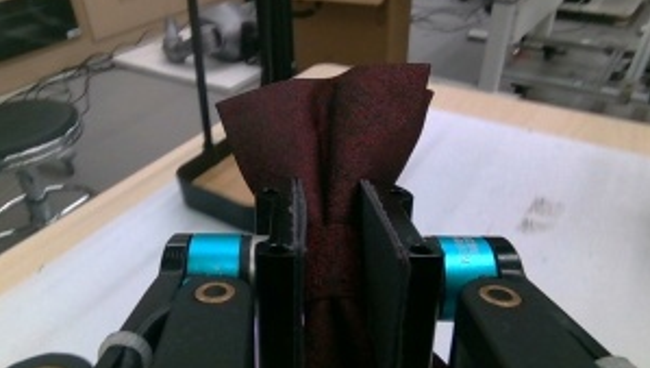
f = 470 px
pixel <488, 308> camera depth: 69mm.
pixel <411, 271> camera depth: 78mm.
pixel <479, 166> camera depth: 448mm.
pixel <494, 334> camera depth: 63mm.
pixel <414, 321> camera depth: 80mm.
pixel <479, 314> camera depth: 68mm.
